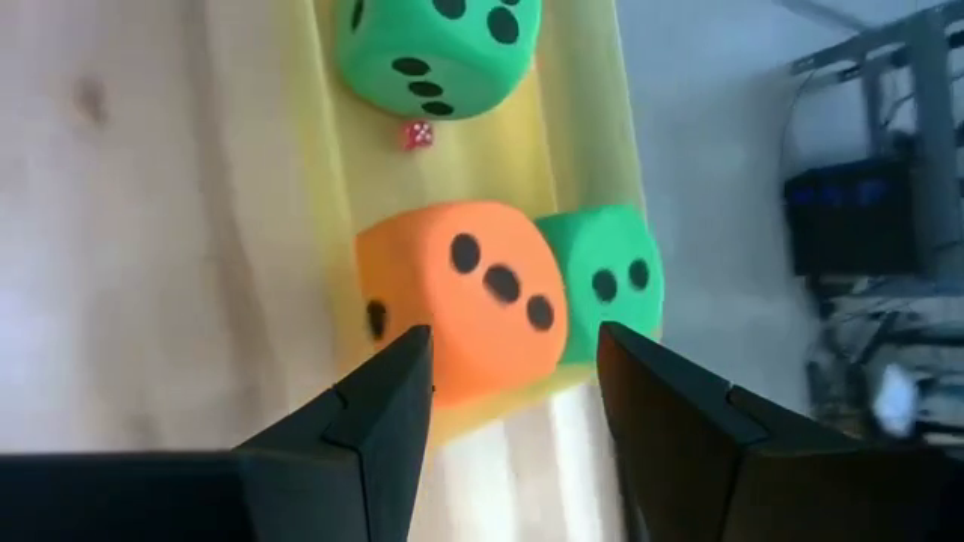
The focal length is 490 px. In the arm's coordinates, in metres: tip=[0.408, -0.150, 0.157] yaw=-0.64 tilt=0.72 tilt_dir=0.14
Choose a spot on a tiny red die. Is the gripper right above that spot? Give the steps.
Tiny red die: at (416, 134)
Spot straight below the gripper: (354, 342)
Error right in the picture ≈ 0.042 m
Error up in the picture ≈ 0.115 m
Picture right, in the arm's axes = (cos(yaw), sin(yaw)) = (cos(-0.64), sin(-0.64)) = (0.802, -0.597)
Picture up, in the arm's axes = (-sin(yaw), cos(yaw)) = (0.597, 0.802)
Move = error right × picture right + error up × picture up = 0.042 × (0.802, -0.597) + 0.115 × (0.597, 0.802) = (0.102, 0.067) m
New position = tip + move = (0.408, -0.150) + (0.102, 0.067) = (0.510, -0.083) m
Length of the move = √(0.102² + 0.067²) = 0.122 m
Lined up (within 0.02 m)? 0.122 ≥ 0.02, so no
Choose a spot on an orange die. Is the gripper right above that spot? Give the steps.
Orange die: at (457, 262)
Spot straight below the gripper: (354, 342)
Error right in the picture ≈ 0.026 m
Error up in the picture ≈ 0.032 m
Picture right, in the arm's axes = (cos(yaw), sin(yaw)) = (cos(-0.64), sin(-0.64)) = (0.802, -0.597)
Picture up, in the arm's axes = (-sin(yaw), cos(yaw)) = (0.597, 0.802)
Move = error right × picture right + error up × picture up = 0.026 × (0.802, -0.597) + 0.032 × (0.597, 0.802) = (0.040, 0.010) m
New position = tip + move = (0.408, -0.150) + (0.040, 0.010) = (0.448, -0.140) m
Length of the move = √(0.040² + 0.010²) = 0.041 m
Lined up (within 0.02 m)? 0.041 ≥ 0.02, so no
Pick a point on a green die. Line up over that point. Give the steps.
Green die: at (433, 54)
Spot straight below the gripper: (354, 342)
Error right in the picture ≈ 0.020 m
Error up in the picture ≈ 0.124 m
Picture right, in the arm's axes = (cos(yaw), sin(yaw)) = (cos(-0.64), sin(-0.64)) = (0.802, -0.597)
Picture up, in the arm's axes = (-sin(yaw), cos(yaw)) = (0.597, 0.802)
Move = error right × picture right + error up × picture up = 0.020 × (0.802, -0.597) + 0.124 × (0.597, 0.802) = (0.090, 0.088) m
New position = tip + move = (0.408, -0.150) + (0.090, 0.088) = (0.498, -0.062) m
Length of the move = √(0.090² + 0.088²) = 0.126 m
Lined up already (within 0.02 m)? 0.126 ≥ 0.02, so no
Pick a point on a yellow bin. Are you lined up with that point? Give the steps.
Yellow bin: at (539, 157)
Spot straight below the gripper: (354, 342)
Error right in the picture ≈ 0.140 m
Error up in the picture ≈ 0.124 m
Picture right, in the arm's axes = (cos(yaw), sin(yaw)) = (cos(-0.64), sin(-0.64)) = (0.802, -0.597)
Picture up, in the arm's axes = (-sin(yaw), cos(yaw)) = (0.597, 0.802)
Move = error right × picture right + error up × picture up = 0.140 × (0.802, -0.597) + 0.124 × (0.597, 0.802) = (0.186, 0.016) m
New position = tip + move = (0.408, -0.150) + (0.186, 0.016) = (0.594, -0.134) m
Length of the move = √(0.186² + 0.016²) = 0.187 m
Lined up (within 0.02 m)? 0.187 ≥ 0.02, so no
